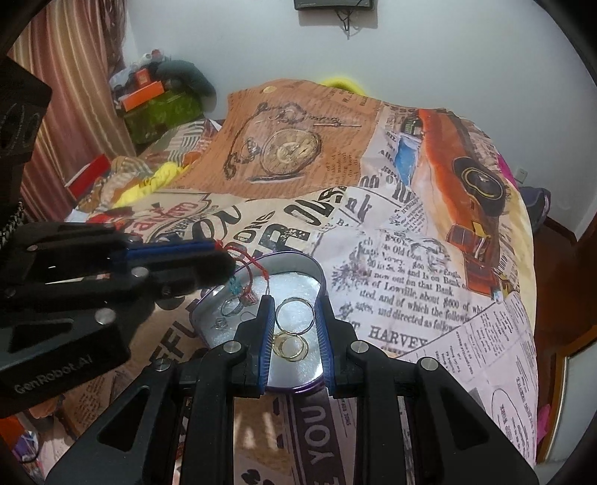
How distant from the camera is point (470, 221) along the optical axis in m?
0.329

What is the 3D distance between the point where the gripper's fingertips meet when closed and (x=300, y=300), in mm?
31

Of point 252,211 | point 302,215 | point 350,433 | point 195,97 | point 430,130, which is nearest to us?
point 350,433

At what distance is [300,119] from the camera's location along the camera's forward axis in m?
0.451

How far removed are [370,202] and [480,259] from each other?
219 millimetres

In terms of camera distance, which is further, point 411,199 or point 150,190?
point 150,190

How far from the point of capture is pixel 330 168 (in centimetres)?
37.0

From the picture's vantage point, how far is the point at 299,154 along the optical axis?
1.399 ft

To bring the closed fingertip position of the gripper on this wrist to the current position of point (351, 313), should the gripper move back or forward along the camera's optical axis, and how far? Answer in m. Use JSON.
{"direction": "forward", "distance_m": 0.037}

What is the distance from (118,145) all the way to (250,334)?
1869 mm

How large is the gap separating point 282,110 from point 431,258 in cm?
44.2

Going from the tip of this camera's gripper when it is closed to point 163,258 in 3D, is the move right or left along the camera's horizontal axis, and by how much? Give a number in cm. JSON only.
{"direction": "left", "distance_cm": 5.9}

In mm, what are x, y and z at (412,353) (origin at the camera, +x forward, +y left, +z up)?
(137, -88, -77)

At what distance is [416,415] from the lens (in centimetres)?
5.3

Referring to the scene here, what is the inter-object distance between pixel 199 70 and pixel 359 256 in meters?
1.714

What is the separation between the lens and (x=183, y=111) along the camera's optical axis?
4.075ft

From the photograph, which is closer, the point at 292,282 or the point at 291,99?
the point at 292,282

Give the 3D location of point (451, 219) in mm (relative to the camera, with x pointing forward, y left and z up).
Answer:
(331, -280, 47)

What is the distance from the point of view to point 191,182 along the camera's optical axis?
457 mm

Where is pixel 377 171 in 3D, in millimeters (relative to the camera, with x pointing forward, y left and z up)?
(332, -137, 118)

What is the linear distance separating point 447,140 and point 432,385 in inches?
22.37

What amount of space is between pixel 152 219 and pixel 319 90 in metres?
0.534

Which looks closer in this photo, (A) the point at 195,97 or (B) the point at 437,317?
(B) the point at 437,317

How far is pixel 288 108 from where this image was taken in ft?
1.501

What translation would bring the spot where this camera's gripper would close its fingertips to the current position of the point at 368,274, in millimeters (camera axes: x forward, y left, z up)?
(56, -64, 13)

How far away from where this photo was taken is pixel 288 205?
242mm

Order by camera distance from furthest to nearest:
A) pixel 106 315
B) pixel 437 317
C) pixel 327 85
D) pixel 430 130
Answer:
pixel 327 85
pixel 430 130
pixel 437 317
pixel 106 315
